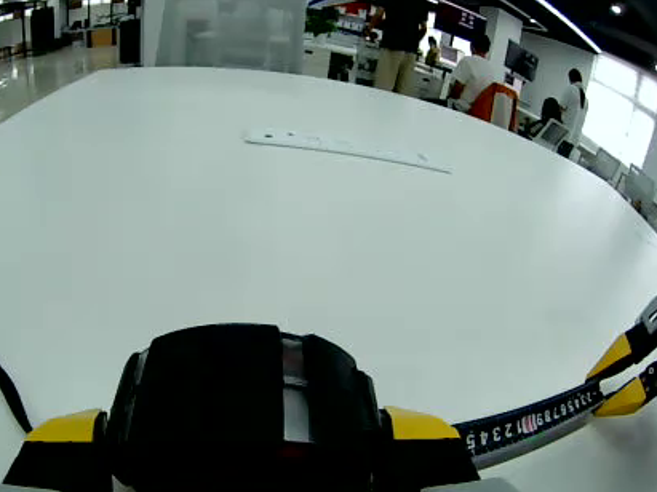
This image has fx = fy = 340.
depth from camera for the black tape measure case located at column 245, row 425

Roughly 2.5 in.

Tell me the distance between the white power strip located at column 344, row 147 and the black tape measure case located at column 245, row 425.

approx 16.2 in

Calculate the distance from the spot at pixel column 91, row 310 to the spot at pixel column 37, row 341.

1.6 in

The white power strip located at column 344, row 147 is how far from the camera?

17.2 in or so.

what is distance of the spot at pixel column 199, row 77 to the camera

That's 26.1 in.

From the camera, how far is the spot at pixel column 282, row 323?

7.6 in.

How far is the spot at pixel column 99, row 88 from me, looking through this camera?

20.7 in.

